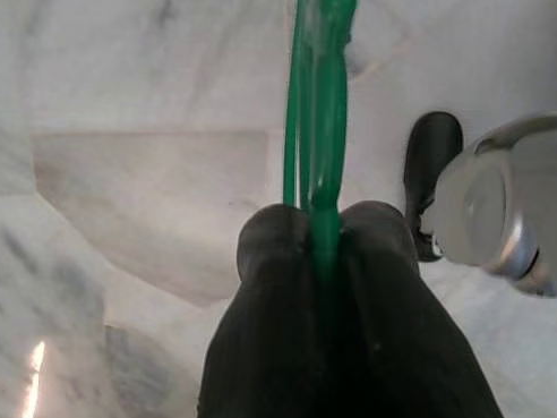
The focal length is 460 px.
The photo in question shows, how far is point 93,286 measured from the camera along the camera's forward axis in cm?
66.2

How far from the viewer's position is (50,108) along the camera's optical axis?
0.614m

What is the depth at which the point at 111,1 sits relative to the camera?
0.582 metres

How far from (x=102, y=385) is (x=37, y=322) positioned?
0.137m

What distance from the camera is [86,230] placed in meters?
0.644

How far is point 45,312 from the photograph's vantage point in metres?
0.678

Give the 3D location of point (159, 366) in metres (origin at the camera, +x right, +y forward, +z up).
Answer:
(-0.178, 0.681, -0.235)

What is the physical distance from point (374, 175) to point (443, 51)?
0.562 ft

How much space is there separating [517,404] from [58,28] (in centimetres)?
80.3

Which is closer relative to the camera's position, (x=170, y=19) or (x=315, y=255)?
(x=315, y=255)

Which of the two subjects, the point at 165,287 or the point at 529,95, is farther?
the point at 165,287

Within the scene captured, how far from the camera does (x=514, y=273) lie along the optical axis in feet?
0.846

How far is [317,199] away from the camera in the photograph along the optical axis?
0.266 ft

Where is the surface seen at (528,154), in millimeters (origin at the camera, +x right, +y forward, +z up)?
(133, 239, 29)

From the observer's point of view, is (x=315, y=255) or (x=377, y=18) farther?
(x=377, y=18)

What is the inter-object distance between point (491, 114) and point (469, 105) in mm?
31

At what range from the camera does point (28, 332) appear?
0.689m
